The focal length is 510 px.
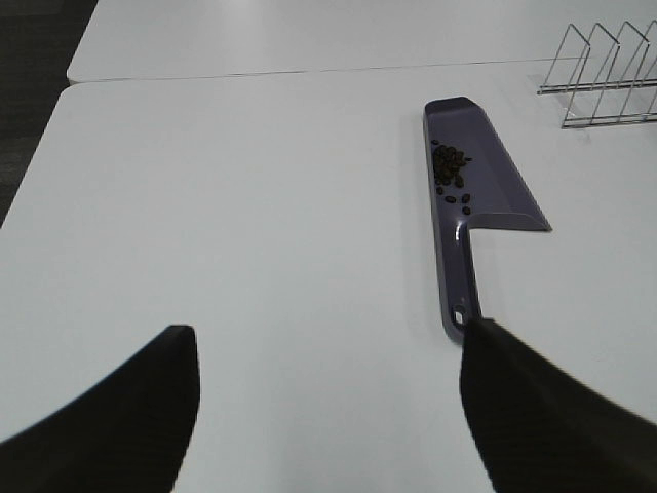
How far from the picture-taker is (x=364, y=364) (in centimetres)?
39.5

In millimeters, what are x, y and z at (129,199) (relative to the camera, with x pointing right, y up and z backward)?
(-195, 24, -505)

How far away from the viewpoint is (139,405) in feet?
0.282

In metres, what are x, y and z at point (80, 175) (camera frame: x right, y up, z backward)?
(-0.254, 0.051, -0.527)

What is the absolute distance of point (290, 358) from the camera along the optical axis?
39.6 cm

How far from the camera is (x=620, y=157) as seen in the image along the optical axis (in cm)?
56.0

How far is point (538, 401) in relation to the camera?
0.276 feet

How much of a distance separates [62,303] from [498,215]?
0.400 metres

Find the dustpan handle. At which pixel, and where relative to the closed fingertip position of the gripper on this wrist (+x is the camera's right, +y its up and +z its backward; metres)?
(460, 294), offset (0.115, -0.028, -0.314)

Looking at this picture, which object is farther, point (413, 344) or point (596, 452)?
point (413, 344)

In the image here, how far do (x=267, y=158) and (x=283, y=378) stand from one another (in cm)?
25.1

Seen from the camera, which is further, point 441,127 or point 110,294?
point 441,127

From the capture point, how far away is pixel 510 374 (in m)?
0.094

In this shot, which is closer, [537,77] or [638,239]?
[638,239]

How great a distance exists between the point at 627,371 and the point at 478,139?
0.279 metres

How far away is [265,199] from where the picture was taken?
508mm

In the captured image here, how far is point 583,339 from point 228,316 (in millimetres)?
290

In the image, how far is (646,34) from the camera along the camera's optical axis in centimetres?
68.2
